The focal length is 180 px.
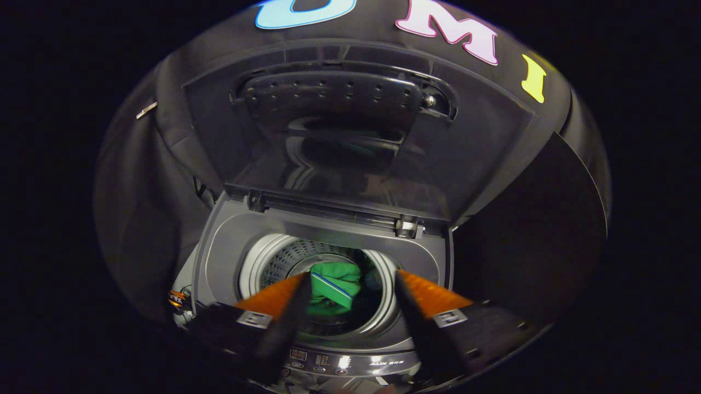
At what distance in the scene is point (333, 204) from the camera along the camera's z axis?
22.8cm

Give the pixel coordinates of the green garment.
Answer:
[335,285]

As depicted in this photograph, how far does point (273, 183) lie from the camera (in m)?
0.22

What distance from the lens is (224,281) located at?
0.20 m

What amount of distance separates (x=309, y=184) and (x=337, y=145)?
0.07m

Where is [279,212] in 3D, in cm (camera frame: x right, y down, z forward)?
(-10.0, 1.1, 22.5)

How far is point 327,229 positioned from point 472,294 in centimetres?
25.4

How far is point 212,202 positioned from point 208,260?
102.3cm

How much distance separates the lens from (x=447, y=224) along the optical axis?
232 mm

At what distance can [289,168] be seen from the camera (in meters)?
0.19

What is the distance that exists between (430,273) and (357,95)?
25.6cm

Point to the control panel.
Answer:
[339, 362]

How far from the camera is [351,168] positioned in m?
0.18

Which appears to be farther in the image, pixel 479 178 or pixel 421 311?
pixel 479 178

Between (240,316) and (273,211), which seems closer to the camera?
(240,316)

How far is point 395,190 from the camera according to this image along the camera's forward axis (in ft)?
0.67

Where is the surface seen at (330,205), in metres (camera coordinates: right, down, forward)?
(-0.031, 0.001, 0.228)

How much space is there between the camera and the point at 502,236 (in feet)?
0.59

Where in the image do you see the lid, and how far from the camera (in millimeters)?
(350, 136), 148 millimeters

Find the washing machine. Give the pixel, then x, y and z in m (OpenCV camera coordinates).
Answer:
(219,241), at (-0.196, 0.060, 0.200)

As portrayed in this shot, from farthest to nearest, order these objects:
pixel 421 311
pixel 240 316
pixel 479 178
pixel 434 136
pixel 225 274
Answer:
1. pixel 225 274
2. pixel 479 178
3. pixel 434 136
4. pixel 421 311
5. pixel 240 316
